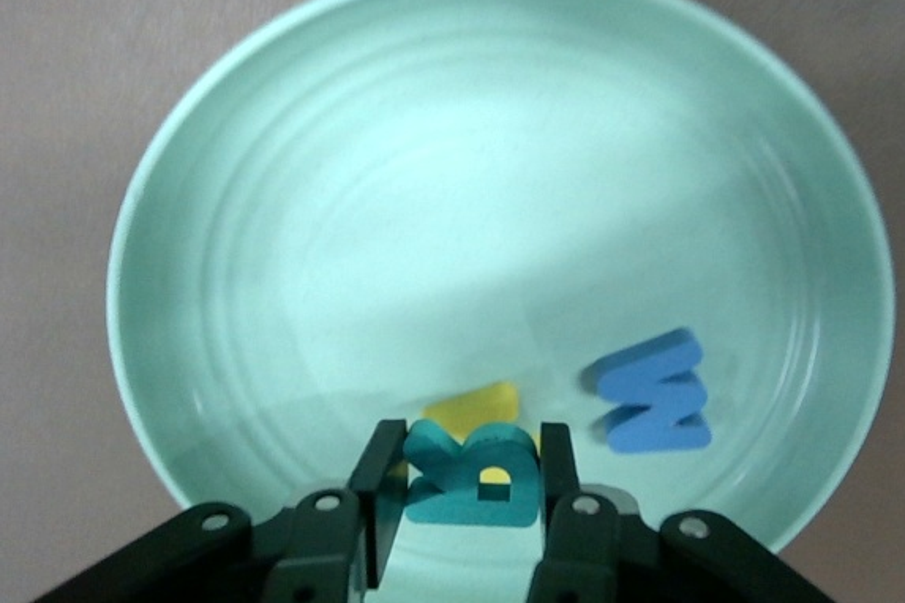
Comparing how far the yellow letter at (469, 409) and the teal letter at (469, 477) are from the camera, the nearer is the teal letter.
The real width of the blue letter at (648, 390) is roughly 2.8 centimetres.
